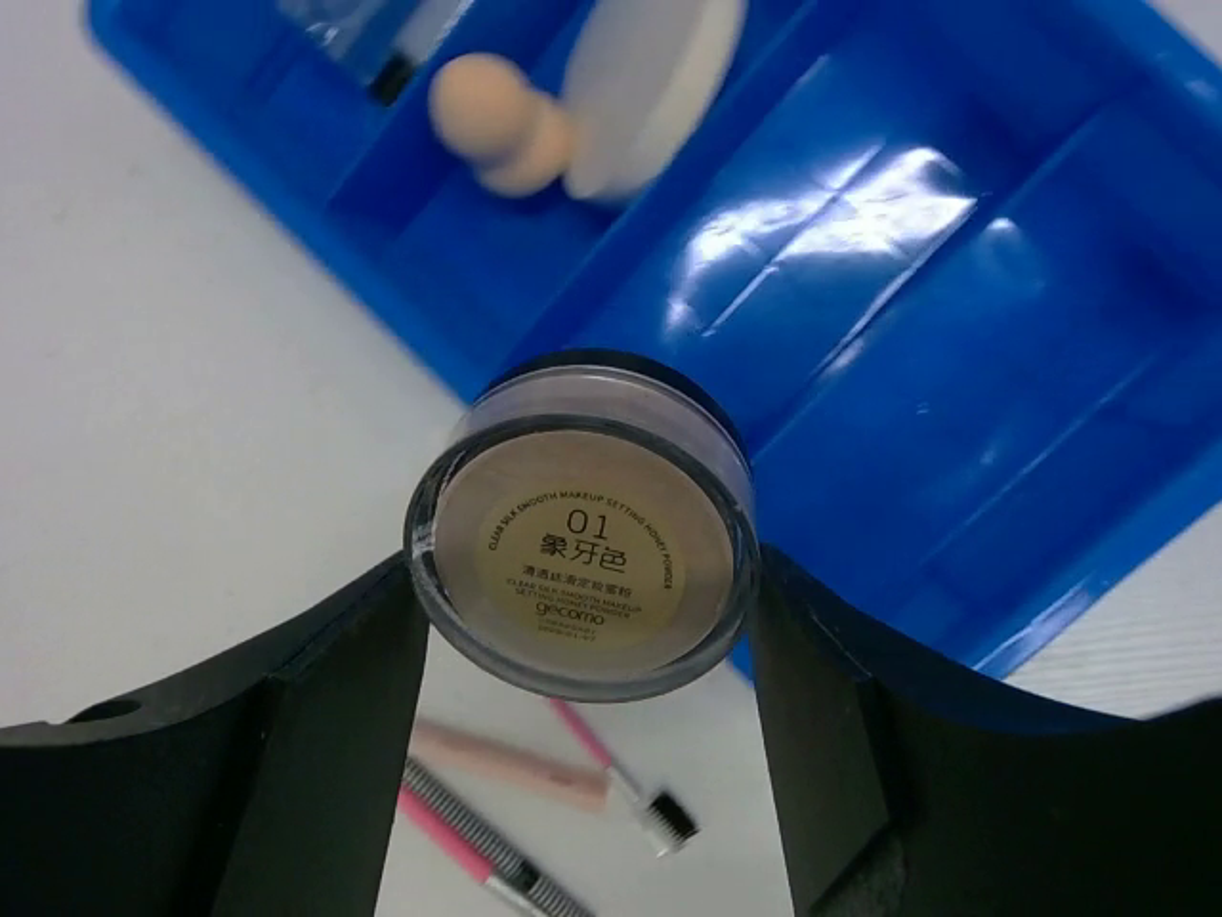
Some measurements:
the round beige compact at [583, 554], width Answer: 0.058 m
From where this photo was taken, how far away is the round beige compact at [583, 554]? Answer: 0.129 m
